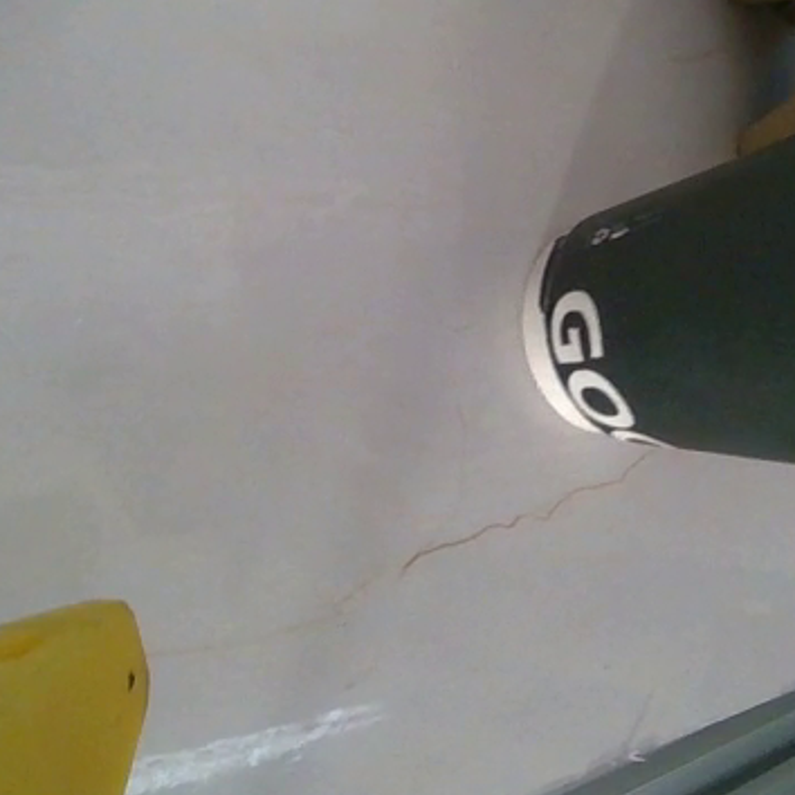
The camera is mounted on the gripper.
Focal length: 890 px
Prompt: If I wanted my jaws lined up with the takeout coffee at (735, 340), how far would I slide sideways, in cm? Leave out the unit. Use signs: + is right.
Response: 5.2

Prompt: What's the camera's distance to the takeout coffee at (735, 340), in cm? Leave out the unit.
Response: 17.9

